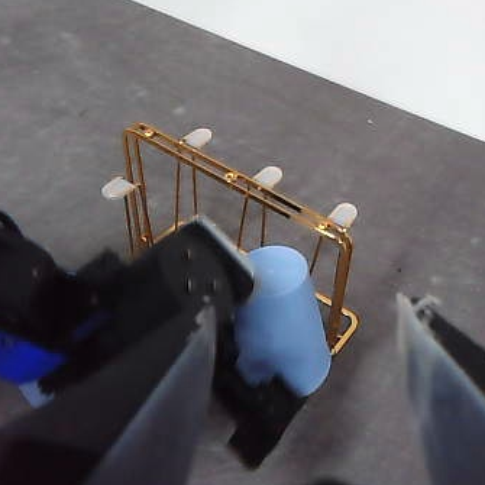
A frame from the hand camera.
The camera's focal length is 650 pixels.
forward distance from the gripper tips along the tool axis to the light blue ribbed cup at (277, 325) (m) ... 0.309
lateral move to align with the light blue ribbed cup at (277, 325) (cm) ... left: 3.2
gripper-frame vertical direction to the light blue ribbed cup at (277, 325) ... down
